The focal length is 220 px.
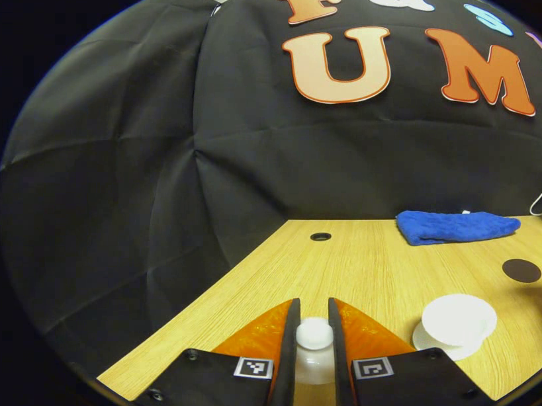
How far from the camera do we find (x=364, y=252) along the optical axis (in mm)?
415

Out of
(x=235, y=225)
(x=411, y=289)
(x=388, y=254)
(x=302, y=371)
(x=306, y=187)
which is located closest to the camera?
(x=302, y=371)

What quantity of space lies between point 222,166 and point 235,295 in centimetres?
45.8

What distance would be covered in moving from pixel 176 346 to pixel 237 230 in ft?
1.724

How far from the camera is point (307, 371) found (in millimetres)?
70

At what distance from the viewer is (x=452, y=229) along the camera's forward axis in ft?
1.209

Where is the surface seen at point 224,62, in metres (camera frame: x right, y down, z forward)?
(-0.185, -0.535, 0.558)

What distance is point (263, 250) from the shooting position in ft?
1.704

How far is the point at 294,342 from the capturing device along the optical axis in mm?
84

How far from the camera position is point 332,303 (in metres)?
0.122

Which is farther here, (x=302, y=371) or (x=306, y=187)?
(x=306, y=187)

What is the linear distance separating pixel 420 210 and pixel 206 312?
2.032ft

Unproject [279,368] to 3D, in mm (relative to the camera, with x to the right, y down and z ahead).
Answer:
(-1, 75, 60)

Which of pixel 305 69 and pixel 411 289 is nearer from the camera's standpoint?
pixel 411 289

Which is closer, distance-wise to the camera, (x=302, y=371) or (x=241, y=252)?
(x=302, y=371)

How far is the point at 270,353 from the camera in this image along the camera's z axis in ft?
0.238

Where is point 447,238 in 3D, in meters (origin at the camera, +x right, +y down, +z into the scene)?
(0.393, 0.087, 0.349)

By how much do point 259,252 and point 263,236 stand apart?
0.193 metres

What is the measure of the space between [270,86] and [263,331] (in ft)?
2.196

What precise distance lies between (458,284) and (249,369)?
0.356m

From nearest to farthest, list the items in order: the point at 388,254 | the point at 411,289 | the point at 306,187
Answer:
the point at 411,289 → the point at 388,254 → the point at 306,187

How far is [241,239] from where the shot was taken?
2.355 ft

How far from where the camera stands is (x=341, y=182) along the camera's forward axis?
0.590m
